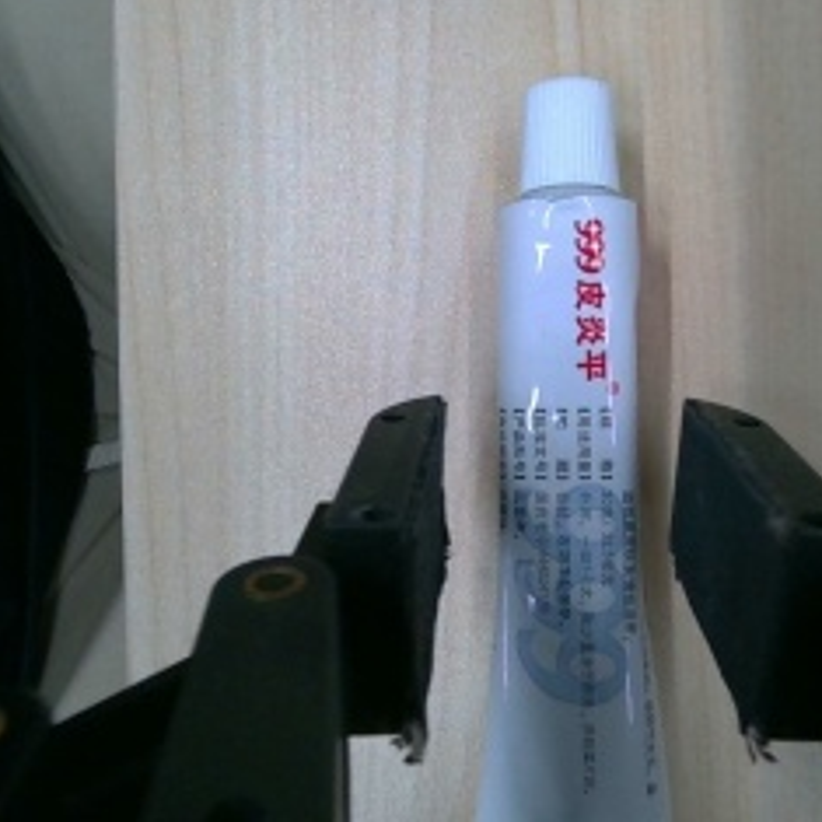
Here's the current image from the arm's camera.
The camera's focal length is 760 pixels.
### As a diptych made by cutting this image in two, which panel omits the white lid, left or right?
left

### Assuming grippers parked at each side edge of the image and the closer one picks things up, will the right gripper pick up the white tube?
yes

